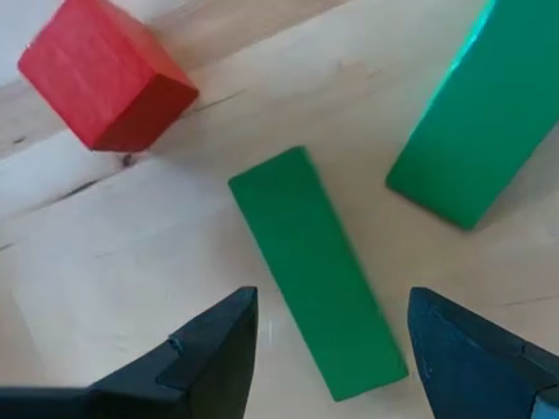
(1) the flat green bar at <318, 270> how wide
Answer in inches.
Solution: about 1.0 in
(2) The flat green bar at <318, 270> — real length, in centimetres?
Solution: about 7.7 cm
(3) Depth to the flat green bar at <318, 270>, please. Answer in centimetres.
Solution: about 12.4 cm
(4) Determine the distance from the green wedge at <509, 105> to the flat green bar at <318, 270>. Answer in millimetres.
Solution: about 67 mm
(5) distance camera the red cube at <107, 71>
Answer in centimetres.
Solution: about 10.5 cm
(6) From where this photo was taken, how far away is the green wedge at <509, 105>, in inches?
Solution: about 4.1 in
